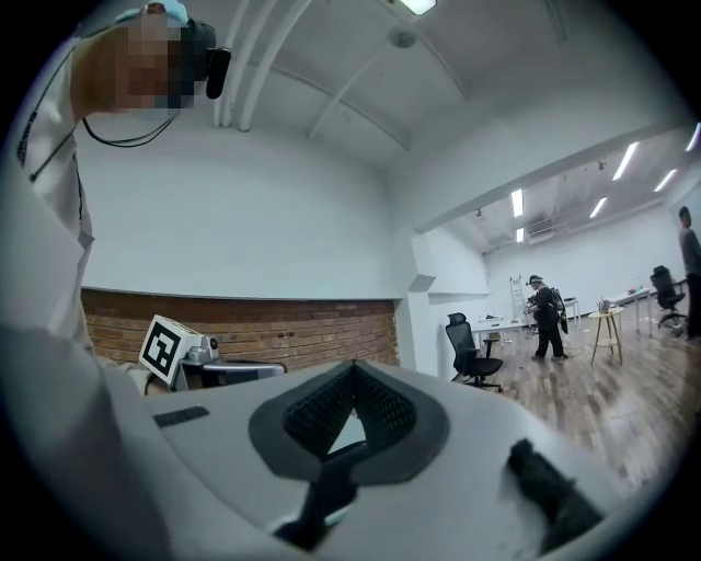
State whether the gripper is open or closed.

The gripper's tips are together, so it looks closed.

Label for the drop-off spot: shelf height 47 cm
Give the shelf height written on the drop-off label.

47 cm

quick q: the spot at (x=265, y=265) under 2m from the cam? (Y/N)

Y

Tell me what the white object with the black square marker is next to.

It is next to a grey and dark device on the left side of the table.

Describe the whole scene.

A gripper is held over a pale table in a large white room with a strip of brick wall. A person wearing a head-mounted device is close by on the left. In the background on the right are two other people, office chairs, tables and a stool on a wood-look floor.

